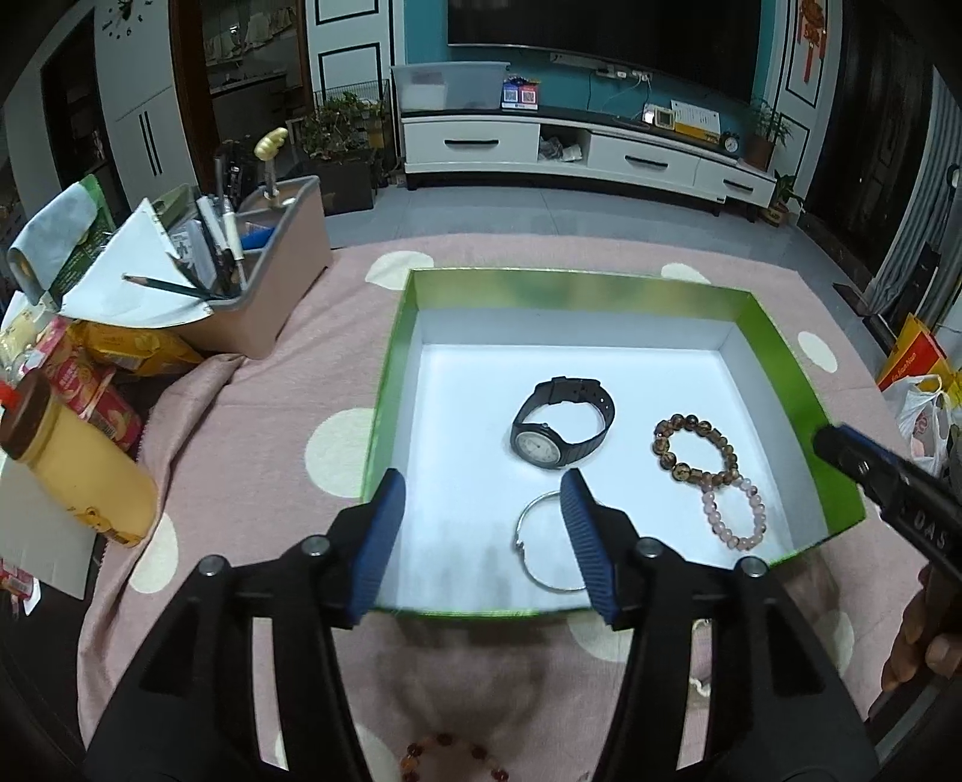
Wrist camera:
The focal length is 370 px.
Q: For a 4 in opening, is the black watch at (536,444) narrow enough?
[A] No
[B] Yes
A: [B] Yes
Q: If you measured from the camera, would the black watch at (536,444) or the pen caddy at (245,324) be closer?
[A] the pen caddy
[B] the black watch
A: [B] the black watch
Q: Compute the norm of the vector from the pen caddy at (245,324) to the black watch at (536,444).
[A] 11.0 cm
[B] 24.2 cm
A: [B] 24.2 cm
